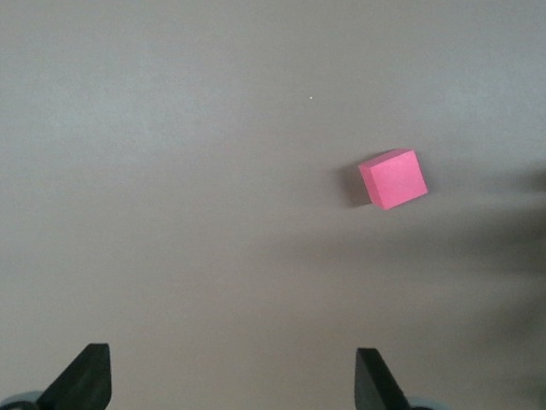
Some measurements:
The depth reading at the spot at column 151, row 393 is 0.635 metres.
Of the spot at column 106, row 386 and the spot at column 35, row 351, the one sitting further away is the spot at column 35, row 351.
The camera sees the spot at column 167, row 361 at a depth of 0.628 metres.
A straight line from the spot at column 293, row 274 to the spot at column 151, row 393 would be 0.291 metres long.
